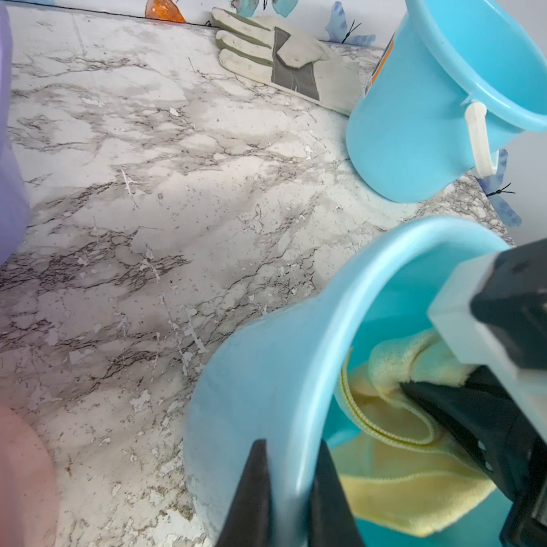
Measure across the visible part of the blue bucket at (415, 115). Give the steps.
Real span ≈ 17.0 cm
Edge pixels: (393, 37), (493, 170)
Span in pixels = √((493 - 393)² + (170 - 37)²) = 166 px
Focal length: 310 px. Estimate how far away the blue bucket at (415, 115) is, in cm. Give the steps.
Depth = focal length × real span / span in pixels = 310 × 17.0 / 166 = 31.7 cm
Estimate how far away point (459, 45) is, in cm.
40.2
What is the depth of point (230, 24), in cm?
45.6
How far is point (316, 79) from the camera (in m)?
0.503
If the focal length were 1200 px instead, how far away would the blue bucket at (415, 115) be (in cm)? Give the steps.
Depth = focal length × real span / span in pixels = 1200 × 17.0 / 166 = 122.9 cm
